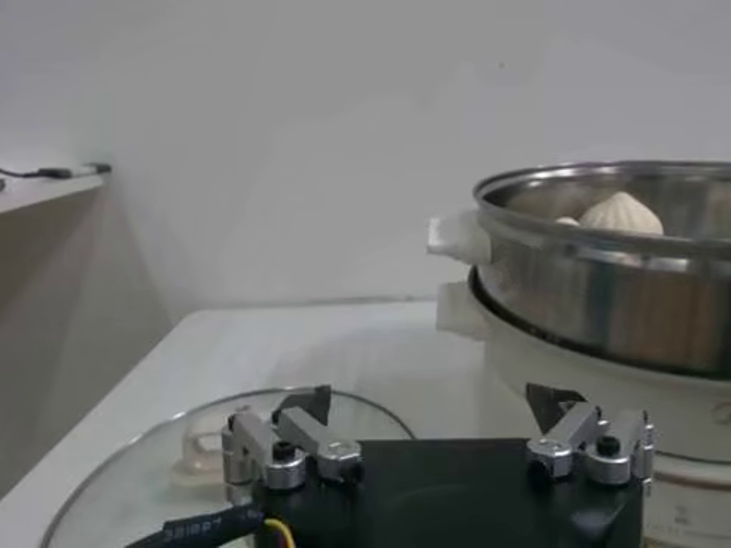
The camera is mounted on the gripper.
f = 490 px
<question>Going by depth from the camera, is the point at x=402, y=350 the nearer one relative to the point at x=216, y=128?</question>
<answer>Yes.</answer>
<question>How far is the point at x=85, y=247 away from the point at x=216, y=128? In centimeters, please. Tell me briefly.</question>
<answer>Straight line: 27.6 cm.</answer>
<question>When you look at this photo, can you tell me which of the two, the point at x=398, y=231 or the point at x=538, y=221, is positioned farther away from the camera that took it? Answer in a sentence.</question>
<answer>The point at x=398, y=231 is the more distant one.</answer>
<question>If I drew a straight line from the point at x=398, y=231 to the point at x=402, y=350, how long would it be? In centimeters, please. Tell me briefly.</question>
<answer>Approximately 19.5 cm.</answer>
